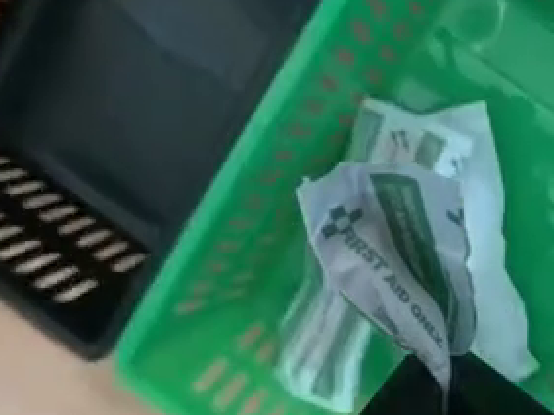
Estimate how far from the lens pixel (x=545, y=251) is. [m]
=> approx. 0.178 m
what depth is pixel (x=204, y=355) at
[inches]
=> approx. 7.0 in
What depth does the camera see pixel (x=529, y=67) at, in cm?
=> approx. 17.4 cm
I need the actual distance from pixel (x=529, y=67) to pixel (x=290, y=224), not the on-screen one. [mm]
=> approx. 83 mm
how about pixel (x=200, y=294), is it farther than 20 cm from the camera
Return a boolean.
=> false
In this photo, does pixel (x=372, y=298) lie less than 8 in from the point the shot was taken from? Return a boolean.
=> true
